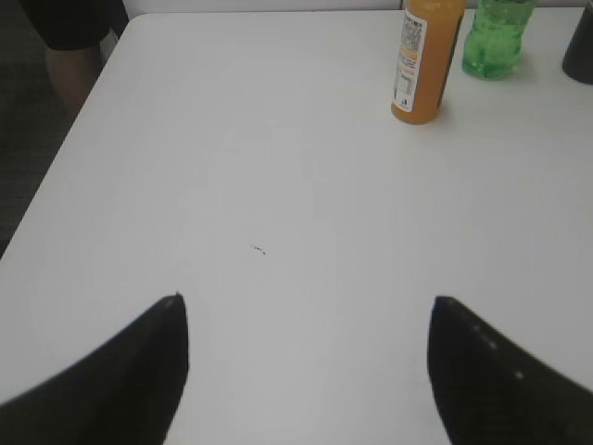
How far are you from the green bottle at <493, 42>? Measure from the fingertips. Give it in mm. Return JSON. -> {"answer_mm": 438}
